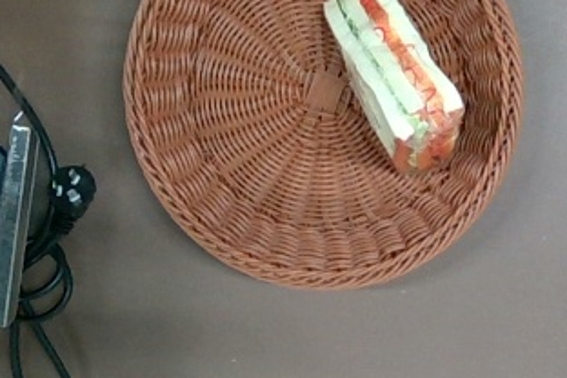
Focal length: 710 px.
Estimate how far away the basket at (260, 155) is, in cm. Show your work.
Actual size ≈ 28.9 cm
Edge pixels: (124, 85), (522, 85)
Size in the image = 522 - 124 = 398 px
Depth = focal length · actual size / size in the image = 710 · 28.9 / 398 = 51.6 cm
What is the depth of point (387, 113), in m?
0.449
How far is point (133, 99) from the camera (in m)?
0.513
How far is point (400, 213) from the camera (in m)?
0.569
